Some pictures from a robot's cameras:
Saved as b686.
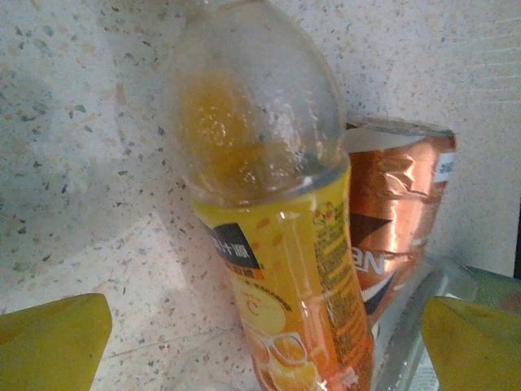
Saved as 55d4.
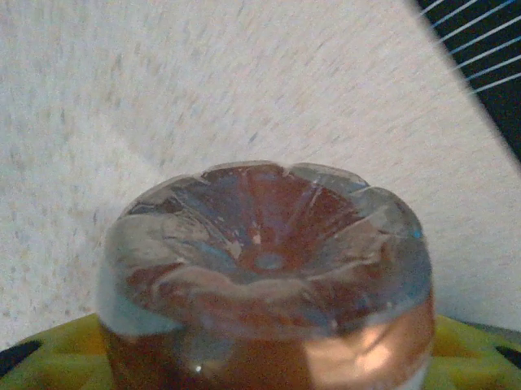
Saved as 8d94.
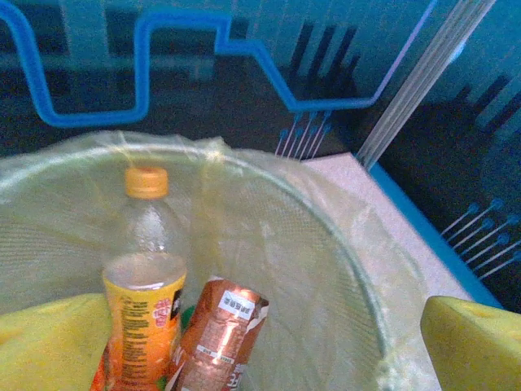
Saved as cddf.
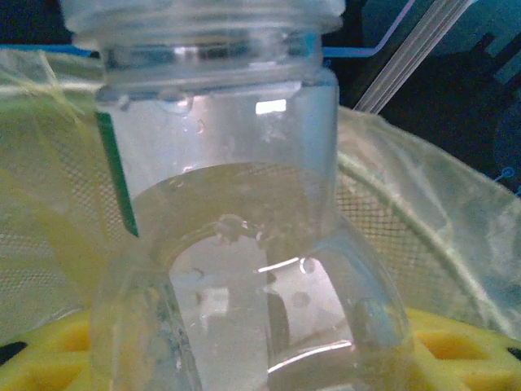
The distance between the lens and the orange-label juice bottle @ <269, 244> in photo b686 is 10.4 cm.
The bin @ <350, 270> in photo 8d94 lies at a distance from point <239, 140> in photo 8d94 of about 40.6 cm.
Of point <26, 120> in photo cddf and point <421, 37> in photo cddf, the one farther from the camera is point <421, 37> in photo cddf.
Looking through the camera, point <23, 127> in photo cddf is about 10.7 cm away.
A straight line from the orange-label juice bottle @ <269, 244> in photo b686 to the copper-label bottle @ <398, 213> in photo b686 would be 8.2 cm long.
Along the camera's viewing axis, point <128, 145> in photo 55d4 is 20.1 cm out.
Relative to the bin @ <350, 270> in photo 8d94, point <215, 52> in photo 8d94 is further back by 20.9 cm.
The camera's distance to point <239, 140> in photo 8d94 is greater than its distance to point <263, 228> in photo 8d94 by 31.0 cm.
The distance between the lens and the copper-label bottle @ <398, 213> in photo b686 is 15.4 cm.
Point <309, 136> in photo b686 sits 9.8 cm from the camera.
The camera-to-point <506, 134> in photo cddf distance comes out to 51.9 cm.
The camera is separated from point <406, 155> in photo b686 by 14.2 cm.
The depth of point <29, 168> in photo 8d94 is 19.2 cm.
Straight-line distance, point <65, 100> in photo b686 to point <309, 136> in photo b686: 8.2 cm.
